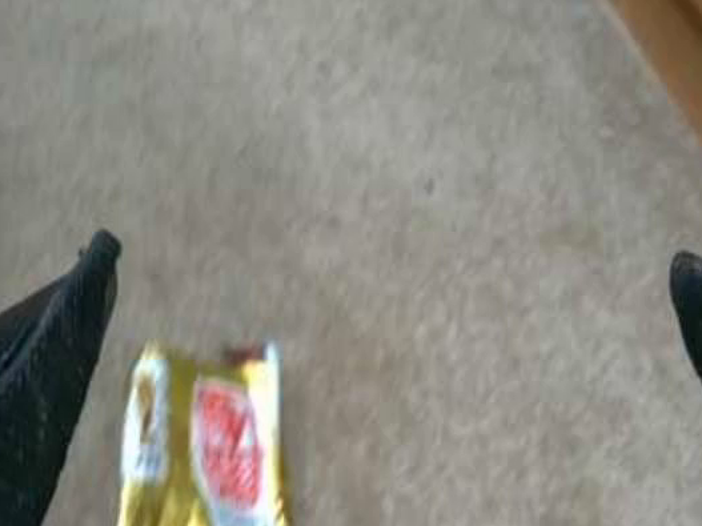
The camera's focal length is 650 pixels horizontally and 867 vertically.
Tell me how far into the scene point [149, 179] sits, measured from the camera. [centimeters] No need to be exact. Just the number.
32
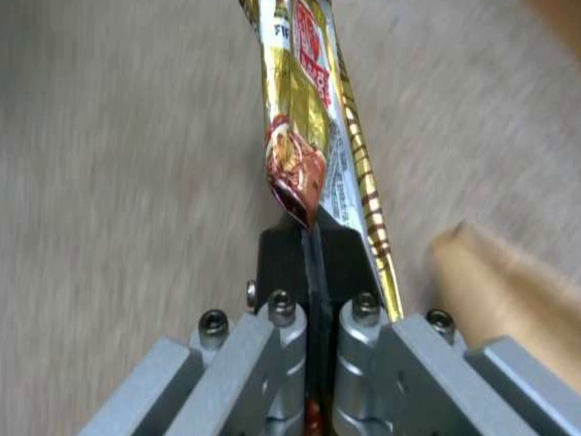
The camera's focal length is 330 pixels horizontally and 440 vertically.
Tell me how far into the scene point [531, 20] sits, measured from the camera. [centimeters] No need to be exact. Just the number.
43
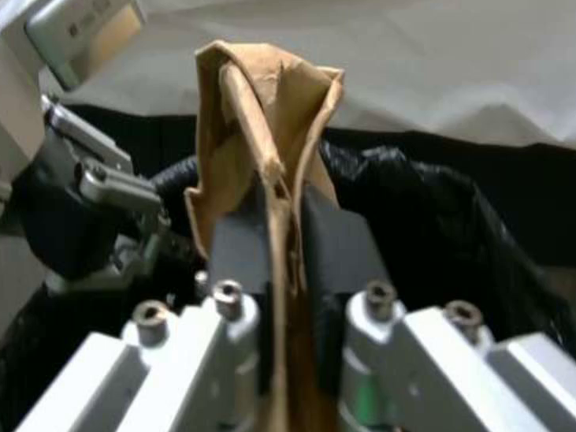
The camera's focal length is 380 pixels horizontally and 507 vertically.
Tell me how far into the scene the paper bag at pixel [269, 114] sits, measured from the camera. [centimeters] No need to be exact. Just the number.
12
